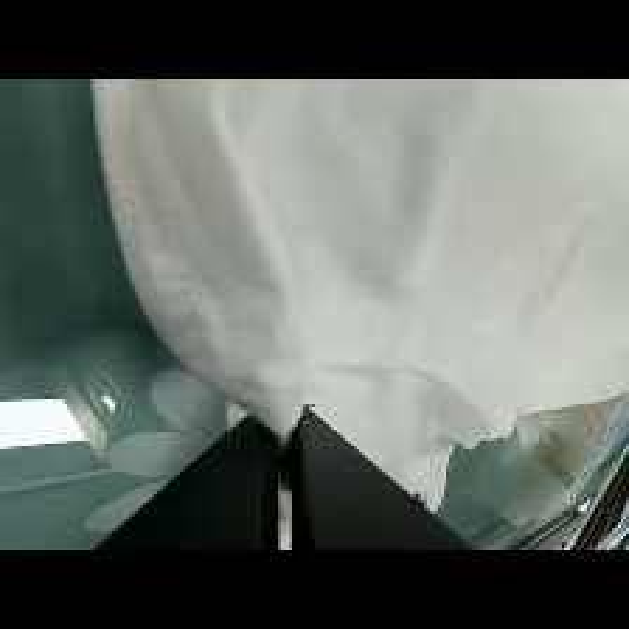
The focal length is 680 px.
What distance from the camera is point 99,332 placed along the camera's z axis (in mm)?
151

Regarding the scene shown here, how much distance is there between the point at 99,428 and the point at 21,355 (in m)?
0.03

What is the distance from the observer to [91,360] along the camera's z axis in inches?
6.05

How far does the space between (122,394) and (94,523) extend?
0.04 metres

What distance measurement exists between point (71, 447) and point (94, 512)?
0.03 meters

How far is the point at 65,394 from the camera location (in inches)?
6.04

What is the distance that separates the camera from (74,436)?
161mm

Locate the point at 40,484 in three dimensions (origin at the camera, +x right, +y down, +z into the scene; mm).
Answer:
(-60, 38, 160)

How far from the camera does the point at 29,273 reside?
0.435ft

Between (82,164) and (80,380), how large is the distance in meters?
0.05

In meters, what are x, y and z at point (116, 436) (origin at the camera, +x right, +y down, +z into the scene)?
(-0.045, 0.028, 0.171)

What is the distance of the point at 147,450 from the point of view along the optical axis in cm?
18.2

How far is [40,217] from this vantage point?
12.8cm

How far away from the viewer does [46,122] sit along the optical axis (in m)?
0.12

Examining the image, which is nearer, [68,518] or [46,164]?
[46,164]

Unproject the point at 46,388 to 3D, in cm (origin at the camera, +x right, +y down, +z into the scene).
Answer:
(-5.4, 1.4, 14.9)

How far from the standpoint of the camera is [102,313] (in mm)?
149

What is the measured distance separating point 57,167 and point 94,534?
0.10 meters

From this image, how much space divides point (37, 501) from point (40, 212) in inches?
2.90

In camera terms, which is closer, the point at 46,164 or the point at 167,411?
the point at 46,164
